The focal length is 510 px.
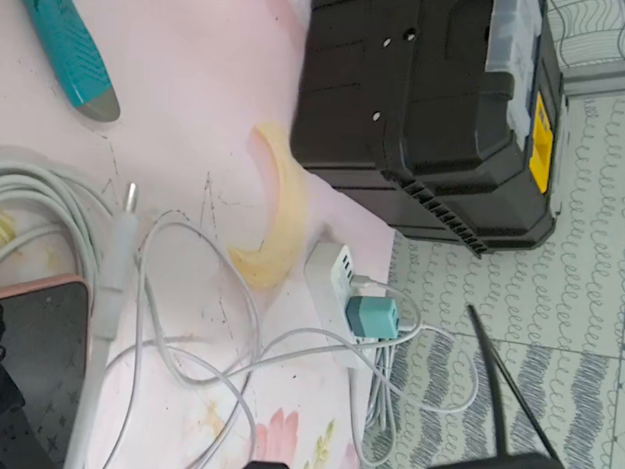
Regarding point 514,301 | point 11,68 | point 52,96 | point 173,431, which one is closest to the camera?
point 11,68

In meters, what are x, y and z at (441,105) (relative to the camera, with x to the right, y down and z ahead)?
(0.095, -0.098, 0.476)

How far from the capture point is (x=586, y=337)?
76.9 cm

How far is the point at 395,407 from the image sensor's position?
0.835m

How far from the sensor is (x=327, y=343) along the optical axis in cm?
64.4

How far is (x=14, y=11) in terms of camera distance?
26.1cm

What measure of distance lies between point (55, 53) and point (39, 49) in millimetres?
11

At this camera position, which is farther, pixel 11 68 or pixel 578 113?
pixel 578 113

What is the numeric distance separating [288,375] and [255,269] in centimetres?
13.4

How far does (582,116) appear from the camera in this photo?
0.846 metres

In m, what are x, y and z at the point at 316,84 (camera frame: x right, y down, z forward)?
(-0.004, -0.139, 0.543)

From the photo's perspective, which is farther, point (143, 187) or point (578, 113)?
point (578, 113)

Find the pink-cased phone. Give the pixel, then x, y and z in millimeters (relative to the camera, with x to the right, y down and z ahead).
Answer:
(31, 386), at (-152, 78, 248)

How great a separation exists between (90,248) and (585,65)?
0.740 metres

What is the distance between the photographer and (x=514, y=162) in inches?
21.19

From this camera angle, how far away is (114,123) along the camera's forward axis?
33.1 cm

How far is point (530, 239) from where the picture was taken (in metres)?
0.750

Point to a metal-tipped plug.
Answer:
[125,225]

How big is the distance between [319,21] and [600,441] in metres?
0.573
